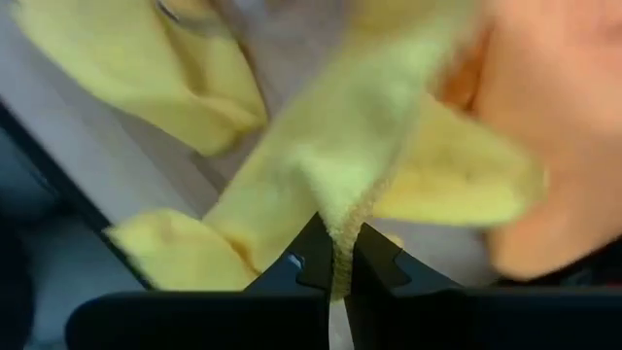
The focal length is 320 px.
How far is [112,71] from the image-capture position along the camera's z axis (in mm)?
210

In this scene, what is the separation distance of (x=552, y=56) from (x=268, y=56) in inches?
6.34

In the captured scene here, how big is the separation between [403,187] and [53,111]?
282 mm

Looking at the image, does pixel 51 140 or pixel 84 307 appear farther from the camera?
pixel 51 140

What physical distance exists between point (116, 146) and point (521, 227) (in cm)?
30.0

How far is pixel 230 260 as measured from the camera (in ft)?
0.556

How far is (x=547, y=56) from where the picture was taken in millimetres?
147

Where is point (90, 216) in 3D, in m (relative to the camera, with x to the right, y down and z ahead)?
(-0.183, 0.036, 0.264)

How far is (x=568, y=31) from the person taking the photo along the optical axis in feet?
0.496

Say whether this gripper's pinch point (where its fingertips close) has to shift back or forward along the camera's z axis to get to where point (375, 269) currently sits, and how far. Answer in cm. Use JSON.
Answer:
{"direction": "back", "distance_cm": 4.3}

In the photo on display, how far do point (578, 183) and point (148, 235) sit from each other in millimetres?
239

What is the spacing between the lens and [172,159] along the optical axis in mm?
254

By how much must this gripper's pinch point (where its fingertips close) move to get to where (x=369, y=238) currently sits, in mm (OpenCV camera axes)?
(5, -2, -28)

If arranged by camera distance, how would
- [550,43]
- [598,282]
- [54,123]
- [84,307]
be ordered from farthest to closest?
1. [54,123]
2. [598,282]
3. [550,43]
4. [84,307]

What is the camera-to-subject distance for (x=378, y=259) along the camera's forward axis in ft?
0.230

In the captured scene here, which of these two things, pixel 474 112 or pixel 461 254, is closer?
pixel 474 112

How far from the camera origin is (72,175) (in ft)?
0.887

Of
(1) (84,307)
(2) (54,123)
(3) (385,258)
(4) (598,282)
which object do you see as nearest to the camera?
(1) (84,307)

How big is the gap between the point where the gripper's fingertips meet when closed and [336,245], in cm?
2.3

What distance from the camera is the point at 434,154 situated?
0.170 meters

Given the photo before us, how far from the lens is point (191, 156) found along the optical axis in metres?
0.249

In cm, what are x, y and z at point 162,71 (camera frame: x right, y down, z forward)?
(-9.3, -6.5, 20.0)

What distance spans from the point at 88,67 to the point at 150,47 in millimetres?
49

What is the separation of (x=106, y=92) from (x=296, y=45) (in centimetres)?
13.5

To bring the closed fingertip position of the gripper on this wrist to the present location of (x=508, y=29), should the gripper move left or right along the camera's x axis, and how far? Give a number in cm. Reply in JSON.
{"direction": "right", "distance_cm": 8.0}

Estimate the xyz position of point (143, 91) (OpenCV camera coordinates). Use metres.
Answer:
(-0.106, -0.052, 0.201)
